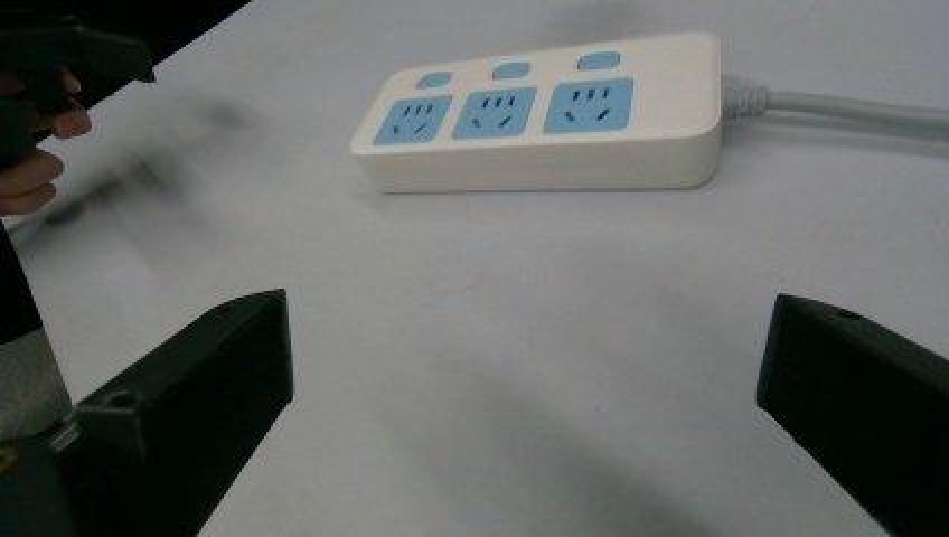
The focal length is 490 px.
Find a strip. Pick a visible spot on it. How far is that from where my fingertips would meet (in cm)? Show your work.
Where the fingertips would meet: at (511, 305), depth ≈ 11.2 cm
Strip: at (549, 151), depth ≈ 19.6 cm
Ahead = object depth - fingertip depth = 19.6 - 11.2 = 8.4 cm
Right of the fingertips ≈ 2.2 cm
Down from the fingertips ≈ -5.6 cm
Distance = √(ahead² + right² + down²) = √(8.4² + 2.2² + (-5.6)²) = 10.3 cm
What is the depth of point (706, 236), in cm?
17.8
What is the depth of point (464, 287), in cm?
20.1
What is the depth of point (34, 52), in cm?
27.9
